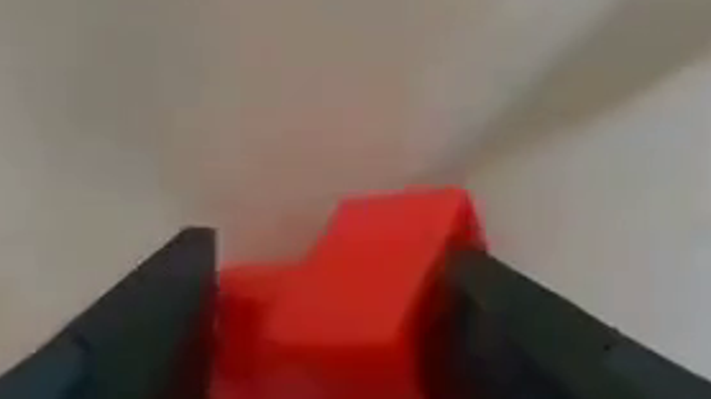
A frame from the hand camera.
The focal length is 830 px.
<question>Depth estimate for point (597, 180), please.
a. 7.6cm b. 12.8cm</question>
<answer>b</answer>
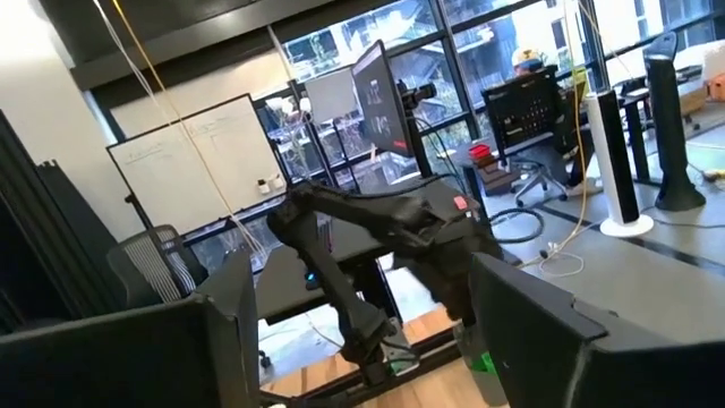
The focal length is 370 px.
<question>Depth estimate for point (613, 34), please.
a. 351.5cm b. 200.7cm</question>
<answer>a</answer>
